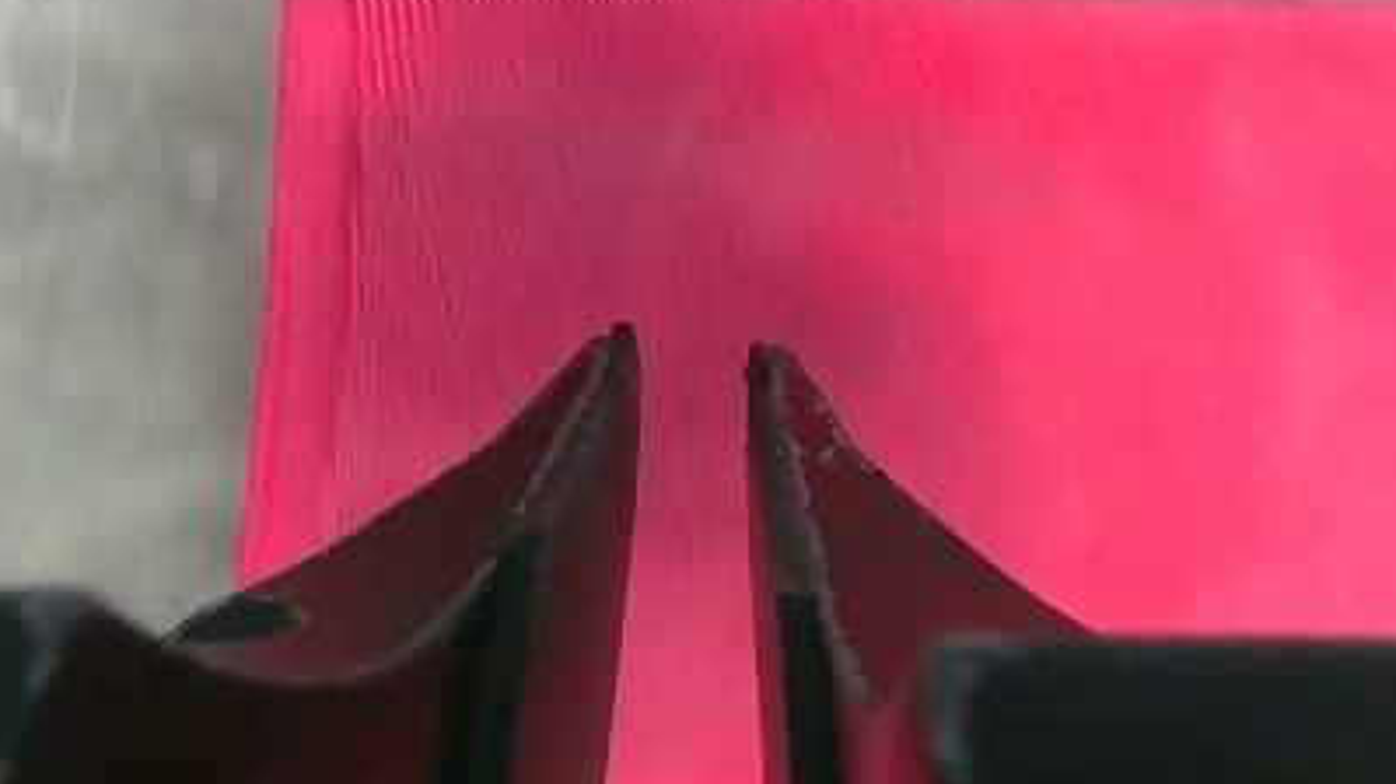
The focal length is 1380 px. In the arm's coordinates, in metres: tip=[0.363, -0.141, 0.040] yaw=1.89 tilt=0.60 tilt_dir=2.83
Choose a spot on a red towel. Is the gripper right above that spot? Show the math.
Red towel: pixel (1250, 313)
Going straight down, the gripper lands at: (637, 295)
Offset right in the picture: about 0.093 m
Offset up in the picture: about -0.018 m
Picture right, in the arm's axes = (cos(yaw), sin(yaw)) = (cos(1.89), sin(1.89)) = (-0.314, 0.949)
Picture up, in the arm's axes = (-sin(yaw), cos(yaw)) = (-0.949, -0.314)
Move = offset right * picture right + offset up * picture up = 0.093 * (-0.314, 0.949) + (-0.018) * (-0.949, -0.314) = (-0.012, 0.094) m
Target = tip + move = (0.363, -0.141) + (-0.012, 0.094) = (0.351, -0.047) m
Distance to move = sqrt((-0.012)^2 + 0.094^2) = 0.095 m
Lined up (within 0.02 m)? 0.095 >= 0.02, so no
